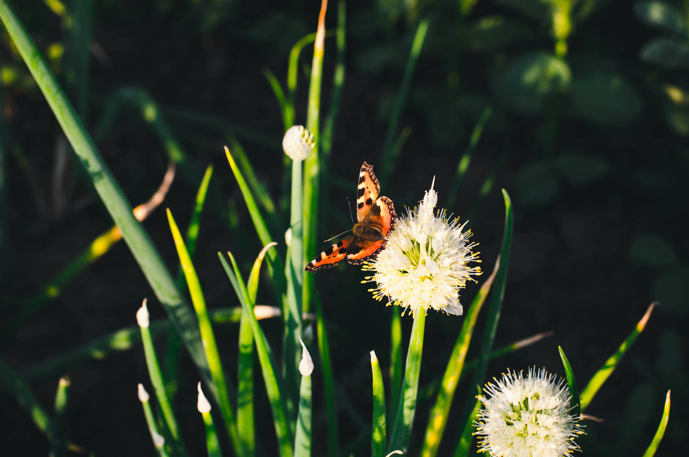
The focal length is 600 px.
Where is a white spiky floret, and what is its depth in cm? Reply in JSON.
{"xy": [425, 261], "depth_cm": 21.1}
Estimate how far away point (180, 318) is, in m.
0.263
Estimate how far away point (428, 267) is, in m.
0.205
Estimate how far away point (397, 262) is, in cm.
21.4
